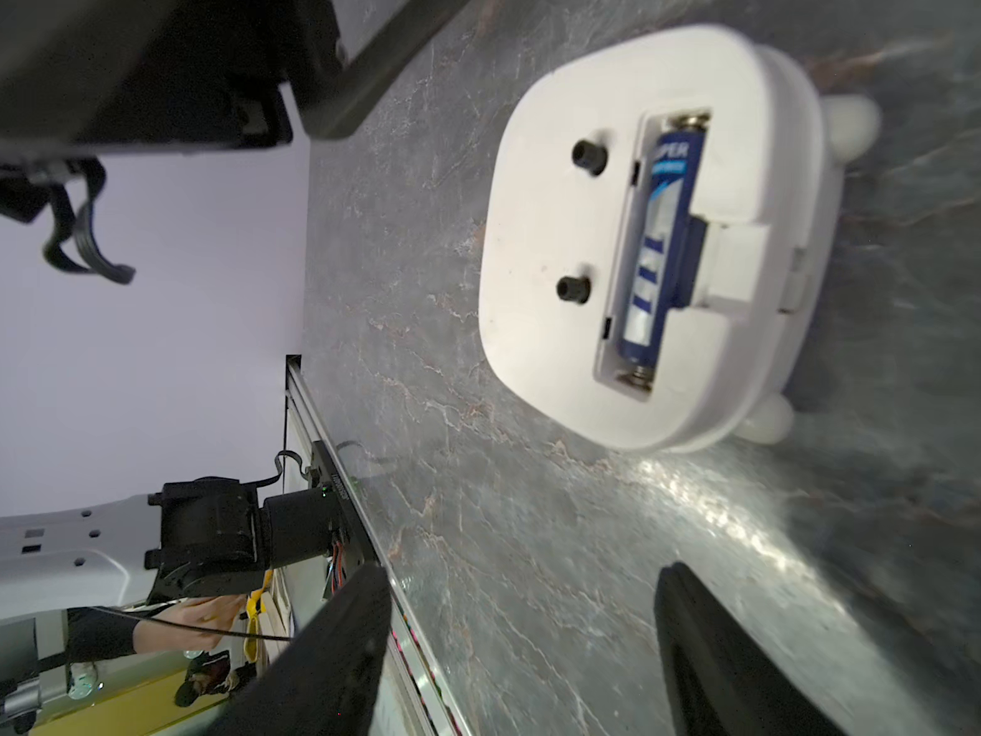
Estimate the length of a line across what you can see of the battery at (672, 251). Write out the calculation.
True size: about 1.3 cm
Opposite edges: (640, 245), (699, 256)
Apparent size = sqrt((699 - 640)^2 + (256 - 245)^2) = 60 px
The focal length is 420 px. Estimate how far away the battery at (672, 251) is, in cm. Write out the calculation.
Distance from the camera = focal length * true size / apparent size = 420 * 1.3 / 60 = 9.1 cm
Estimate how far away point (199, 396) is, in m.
0.60
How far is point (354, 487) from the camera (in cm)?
39.5
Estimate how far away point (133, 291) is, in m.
0.52
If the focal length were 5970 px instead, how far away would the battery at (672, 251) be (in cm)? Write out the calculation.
Distance from the camera = focal length * true size / apparent size = 5970 * 1.3 / 60 = 129.3 cm
